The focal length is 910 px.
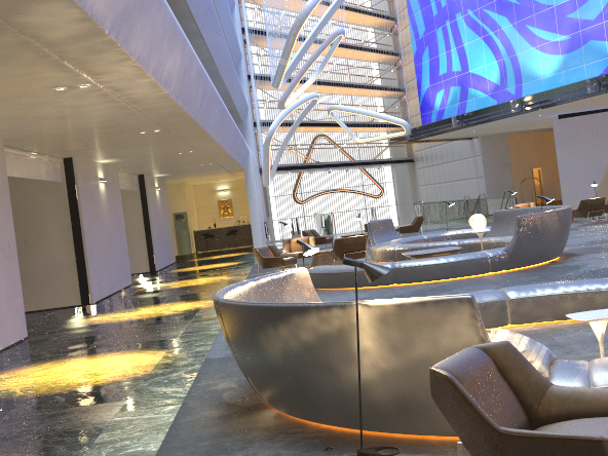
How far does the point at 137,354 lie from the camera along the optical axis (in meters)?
11.9

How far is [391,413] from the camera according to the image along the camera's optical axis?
611 centimetres

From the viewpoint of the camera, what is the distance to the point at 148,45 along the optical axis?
10293 mm

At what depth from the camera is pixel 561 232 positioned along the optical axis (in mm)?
17144

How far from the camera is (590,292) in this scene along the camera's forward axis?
32.6 feet

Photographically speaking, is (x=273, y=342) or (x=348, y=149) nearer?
(x=273, y=342)

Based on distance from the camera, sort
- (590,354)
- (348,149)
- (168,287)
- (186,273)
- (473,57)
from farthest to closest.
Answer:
(348,149)
(473,57)
(186,273)
(168,287)
(590,354)

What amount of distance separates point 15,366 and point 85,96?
3.76m

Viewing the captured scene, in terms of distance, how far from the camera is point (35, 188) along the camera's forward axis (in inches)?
826

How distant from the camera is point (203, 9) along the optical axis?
20.6 m

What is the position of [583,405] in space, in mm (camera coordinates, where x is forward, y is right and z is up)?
(4905, 1496, -946)

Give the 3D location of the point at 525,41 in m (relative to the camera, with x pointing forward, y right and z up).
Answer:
(37.18, 9.07, 7.64)

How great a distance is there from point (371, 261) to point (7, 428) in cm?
1590

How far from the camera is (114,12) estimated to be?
8.30 metres

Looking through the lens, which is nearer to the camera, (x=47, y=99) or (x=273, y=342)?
(x=273, y=342)

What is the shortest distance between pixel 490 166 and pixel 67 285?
34.9m

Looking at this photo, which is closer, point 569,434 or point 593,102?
point 569,434

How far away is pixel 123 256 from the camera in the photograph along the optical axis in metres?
25.6

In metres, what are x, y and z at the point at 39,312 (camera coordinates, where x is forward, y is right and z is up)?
(20.61, -5.98, -1.91)

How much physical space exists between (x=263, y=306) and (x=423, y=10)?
133ft

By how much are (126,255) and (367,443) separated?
20.7m

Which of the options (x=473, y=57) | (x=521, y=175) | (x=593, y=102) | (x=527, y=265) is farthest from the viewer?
(x=521, y=175)

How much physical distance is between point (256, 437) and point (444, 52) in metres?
39.0
